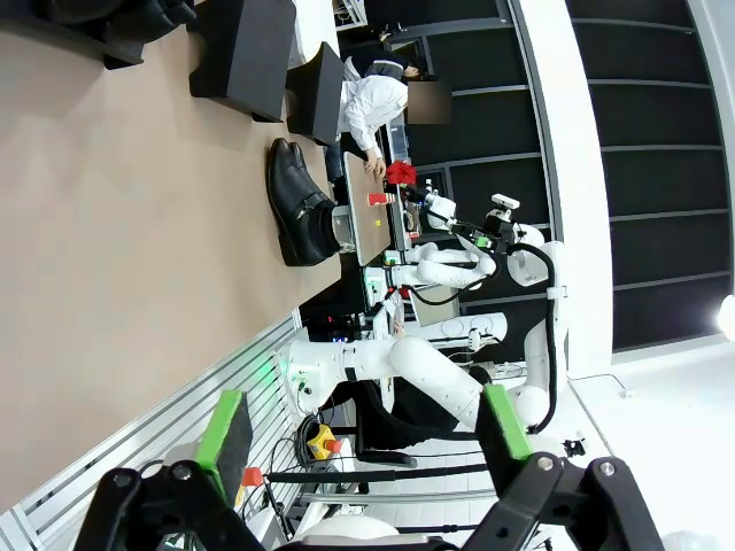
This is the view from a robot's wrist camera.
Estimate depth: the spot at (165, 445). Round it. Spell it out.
Fifty-nine centimetres
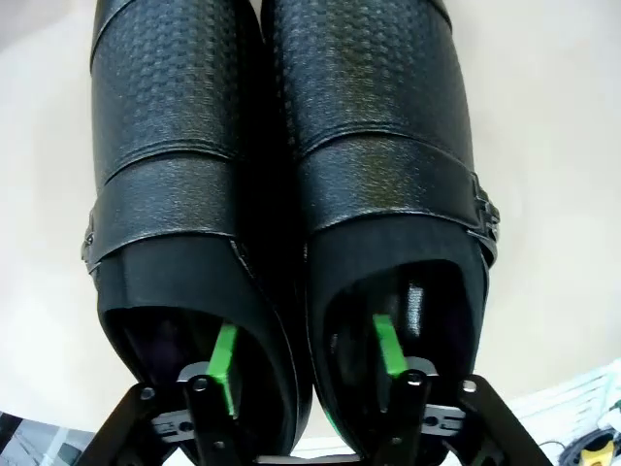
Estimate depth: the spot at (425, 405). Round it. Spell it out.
Nine centimetres
